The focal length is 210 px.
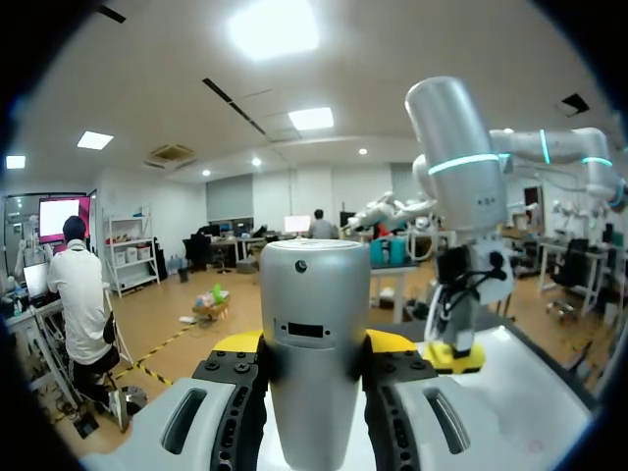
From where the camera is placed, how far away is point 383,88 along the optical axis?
1.915 meters

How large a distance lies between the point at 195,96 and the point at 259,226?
353.2 centimetres

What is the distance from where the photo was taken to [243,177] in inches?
191.91

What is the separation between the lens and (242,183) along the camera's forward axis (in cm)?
488.9

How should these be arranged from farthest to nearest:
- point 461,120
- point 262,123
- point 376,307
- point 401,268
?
point 262,123, point 376,307, point 401,268, point 461,120

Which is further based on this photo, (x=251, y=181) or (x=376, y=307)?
(x=251, y=181)

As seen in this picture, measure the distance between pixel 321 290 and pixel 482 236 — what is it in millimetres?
222

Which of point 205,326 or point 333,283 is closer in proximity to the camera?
point 333,283

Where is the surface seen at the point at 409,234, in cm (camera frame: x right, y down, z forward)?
(207.7, -20.4, 446.1)

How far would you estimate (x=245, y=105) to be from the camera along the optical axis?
6.976 ft

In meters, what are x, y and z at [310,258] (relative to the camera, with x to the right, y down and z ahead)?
(-0.003, 0.006, 0.073)

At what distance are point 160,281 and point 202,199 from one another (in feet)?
8.581

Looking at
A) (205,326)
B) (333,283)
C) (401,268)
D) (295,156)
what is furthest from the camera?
(295,156)

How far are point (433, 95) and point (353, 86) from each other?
8.001 ft

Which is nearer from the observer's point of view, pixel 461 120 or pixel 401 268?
pixel 461 120

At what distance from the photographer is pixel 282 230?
4.906 metres

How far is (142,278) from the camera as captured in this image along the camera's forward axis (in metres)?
3.284

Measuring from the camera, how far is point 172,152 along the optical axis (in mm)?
2942

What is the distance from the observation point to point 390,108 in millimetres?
2387

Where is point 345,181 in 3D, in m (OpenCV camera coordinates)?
(0.633, -1.463, 4.746)

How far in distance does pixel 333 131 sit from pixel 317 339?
3769mm

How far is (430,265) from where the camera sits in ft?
13.449

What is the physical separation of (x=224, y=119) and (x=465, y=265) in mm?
3189
